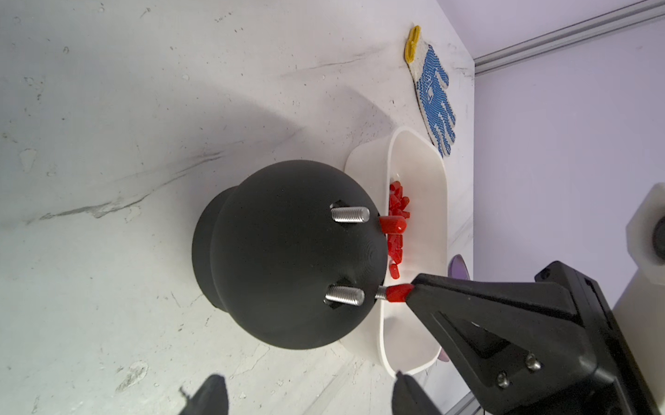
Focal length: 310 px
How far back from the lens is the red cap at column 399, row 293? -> 7.2 in
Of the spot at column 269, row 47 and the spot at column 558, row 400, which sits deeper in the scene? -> the spot at column 269, row 47
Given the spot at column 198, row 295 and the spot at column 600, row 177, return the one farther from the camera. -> the spot at column 600, row 177
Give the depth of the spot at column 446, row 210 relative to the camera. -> 16.8 in
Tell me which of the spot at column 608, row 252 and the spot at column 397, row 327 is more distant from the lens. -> the spot at column 608, row 252
